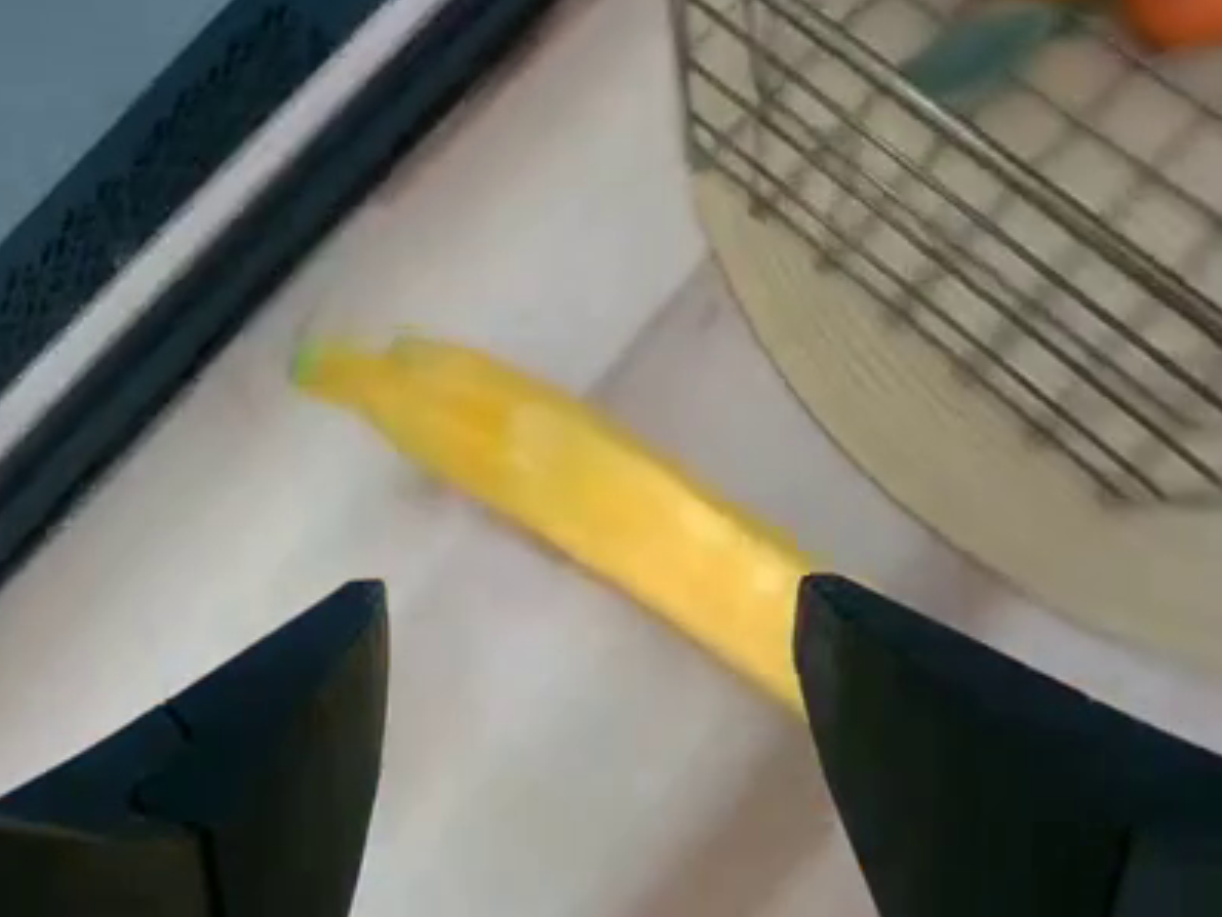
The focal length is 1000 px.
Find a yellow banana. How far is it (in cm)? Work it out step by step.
Position in the image: (472, 420)
Endpoints: (544, 536), (615, 427)
Size in pixels = sqrt((615 - 544)^2 + (536 - 427)^2) = 130 px
Physical size: about 3.4 cm
Depth = focal length * physical size / size in pixels = 1000 * 3.4 / 130 = 26.2 cm
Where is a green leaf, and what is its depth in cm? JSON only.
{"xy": [986, 44], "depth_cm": 31.3}
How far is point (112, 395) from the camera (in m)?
0.304
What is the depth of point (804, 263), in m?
0.304
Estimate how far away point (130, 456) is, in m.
0.312
